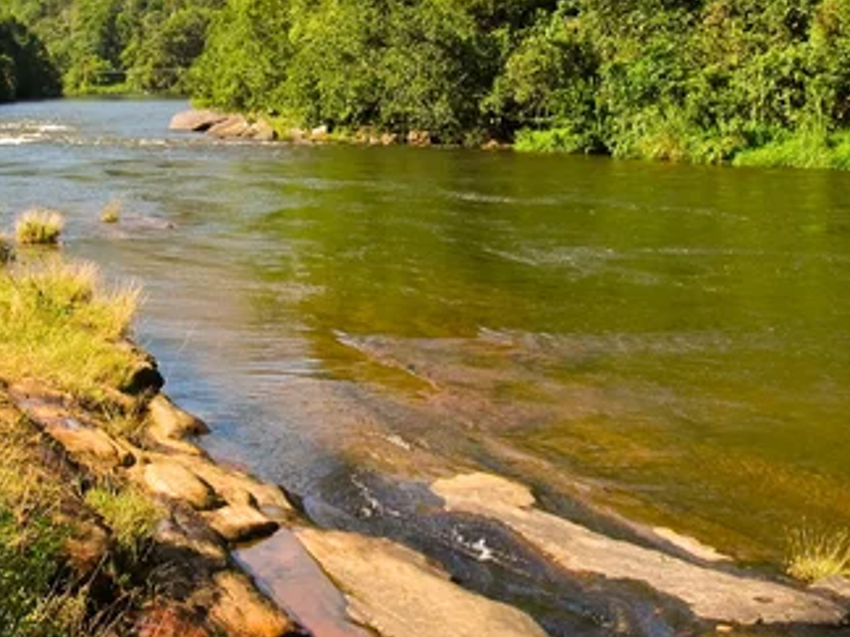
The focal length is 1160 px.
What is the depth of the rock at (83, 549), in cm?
731.2
